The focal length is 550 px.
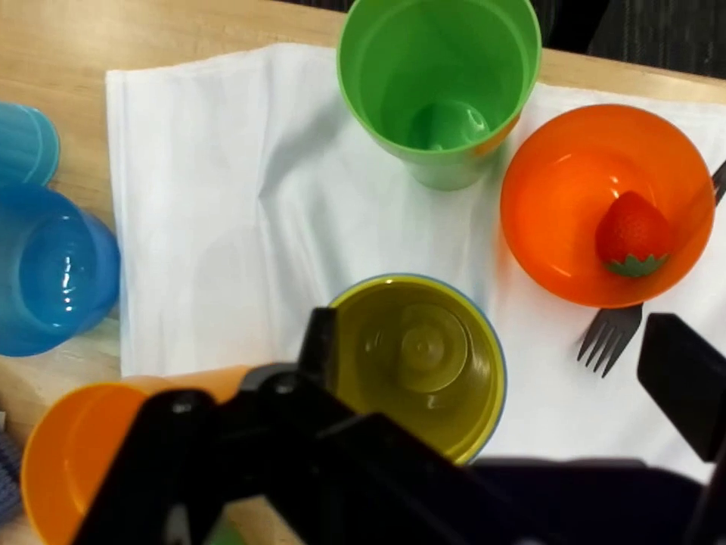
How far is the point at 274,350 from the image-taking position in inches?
15.53

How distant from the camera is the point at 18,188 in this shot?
396 millimetres

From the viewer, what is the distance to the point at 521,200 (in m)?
0.360

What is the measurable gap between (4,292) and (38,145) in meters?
0.114

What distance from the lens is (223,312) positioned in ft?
1.341

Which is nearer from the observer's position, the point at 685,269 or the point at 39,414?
the point at 685,269

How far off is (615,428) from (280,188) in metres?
0.280

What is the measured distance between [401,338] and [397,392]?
0.034 metres

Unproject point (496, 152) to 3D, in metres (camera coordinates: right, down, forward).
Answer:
(0.091, -0.081, 0.372)

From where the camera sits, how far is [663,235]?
317mm

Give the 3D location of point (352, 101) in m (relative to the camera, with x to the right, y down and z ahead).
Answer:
(-0.005, -0.079, 0.257)

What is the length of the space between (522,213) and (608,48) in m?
1.040

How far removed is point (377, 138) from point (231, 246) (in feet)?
0.659

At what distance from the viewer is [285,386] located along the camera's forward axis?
0.113m

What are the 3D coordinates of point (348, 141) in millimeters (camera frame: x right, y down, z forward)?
(-10, -92, 393)

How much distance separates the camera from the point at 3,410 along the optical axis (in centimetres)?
44.4

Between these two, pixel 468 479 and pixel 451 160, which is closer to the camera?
pixel 468 479

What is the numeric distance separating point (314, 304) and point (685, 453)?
0.260 metres

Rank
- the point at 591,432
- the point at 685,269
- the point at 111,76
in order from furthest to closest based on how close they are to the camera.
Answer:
1. the point at 111,76
2. the point at 591,432
3. the point at 685,269

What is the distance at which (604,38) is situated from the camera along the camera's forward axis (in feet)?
3.914

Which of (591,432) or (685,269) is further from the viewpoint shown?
(591,432)

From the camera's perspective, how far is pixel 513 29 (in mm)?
256

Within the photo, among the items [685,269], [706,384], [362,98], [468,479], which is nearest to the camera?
[468,479]
